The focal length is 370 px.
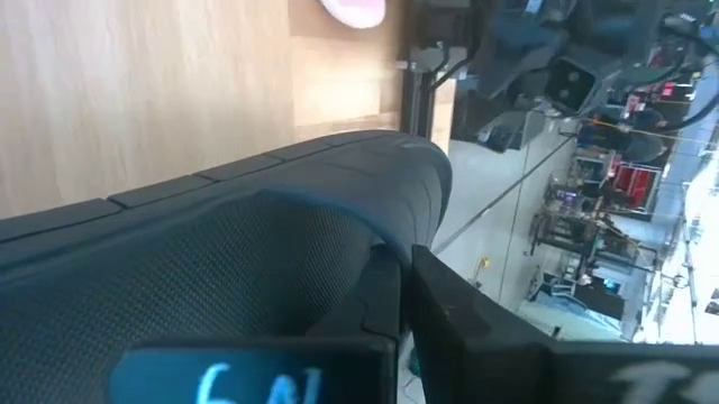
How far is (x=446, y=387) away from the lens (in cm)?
6.6

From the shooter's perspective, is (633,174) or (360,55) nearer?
(360,55)

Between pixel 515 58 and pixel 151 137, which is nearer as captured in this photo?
pixel 151 137

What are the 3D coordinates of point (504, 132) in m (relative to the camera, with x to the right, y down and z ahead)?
(0.153, -0.073, 0.384)

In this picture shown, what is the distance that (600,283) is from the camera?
4.20 metres

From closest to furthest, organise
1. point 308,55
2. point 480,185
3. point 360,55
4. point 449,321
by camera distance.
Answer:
point 449,321, point 308,55, point 360,55, point 480,185

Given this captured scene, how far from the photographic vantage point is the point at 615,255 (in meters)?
4.13

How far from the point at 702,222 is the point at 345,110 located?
4590 millimetres

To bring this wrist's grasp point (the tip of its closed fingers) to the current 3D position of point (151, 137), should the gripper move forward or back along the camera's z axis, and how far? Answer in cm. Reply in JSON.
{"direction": "forward", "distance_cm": 7.2}

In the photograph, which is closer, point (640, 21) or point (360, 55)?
point (640, 21)

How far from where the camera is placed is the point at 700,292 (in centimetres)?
349.4

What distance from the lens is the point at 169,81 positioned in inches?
7.15

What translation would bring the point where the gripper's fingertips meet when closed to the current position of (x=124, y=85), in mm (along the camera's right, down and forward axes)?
(-120, -73, 59)

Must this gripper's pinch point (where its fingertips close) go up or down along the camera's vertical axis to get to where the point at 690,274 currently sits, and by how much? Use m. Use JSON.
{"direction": "down", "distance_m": 0.699}

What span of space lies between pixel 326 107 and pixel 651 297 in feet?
15.29

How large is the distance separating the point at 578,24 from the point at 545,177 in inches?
201.19

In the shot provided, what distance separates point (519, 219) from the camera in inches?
178.00

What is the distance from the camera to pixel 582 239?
14.705 feet

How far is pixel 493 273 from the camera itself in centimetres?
426.9

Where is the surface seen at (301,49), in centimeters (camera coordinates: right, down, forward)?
(-6.4, -16.6, 39.7)

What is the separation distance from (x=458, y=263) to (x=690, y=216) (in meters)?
2.46

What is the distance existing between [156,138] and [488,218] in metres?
3.76

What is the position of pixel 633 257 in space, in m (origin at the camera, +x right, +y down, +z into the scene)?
(3.027, 0.615, 4.007)

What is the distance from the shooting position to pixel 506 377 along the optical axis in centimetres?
4.6

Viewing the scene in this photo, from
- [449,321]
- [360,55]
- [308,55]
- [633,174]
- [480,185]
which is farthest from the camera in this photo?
[633,174]

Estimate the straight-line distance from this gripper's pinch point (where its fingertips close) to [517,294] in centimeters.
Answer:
550.9

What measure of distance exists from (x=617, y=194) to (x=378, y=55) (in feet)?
15.50
